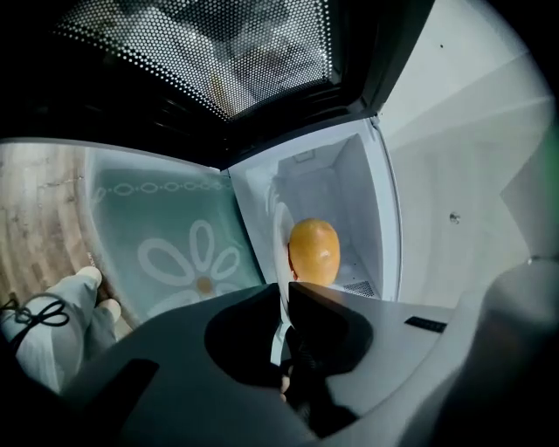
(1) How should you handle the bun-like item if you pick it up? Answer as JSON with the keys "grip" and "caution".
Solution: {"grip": "gentle", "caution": "avoid squashing it"}
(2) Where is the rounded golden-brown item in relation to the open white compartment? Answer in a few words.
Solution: Inside the compartment
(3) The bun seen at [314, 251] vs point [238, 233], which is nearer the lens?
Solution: It looks like the bun seen at [314, 251] is nearer.
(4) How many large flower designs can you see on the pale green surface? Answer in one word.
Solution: One
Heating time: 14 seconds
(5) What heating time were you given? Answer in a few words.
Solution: 14 seconds
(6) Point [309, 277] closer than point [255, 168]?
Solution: Yes
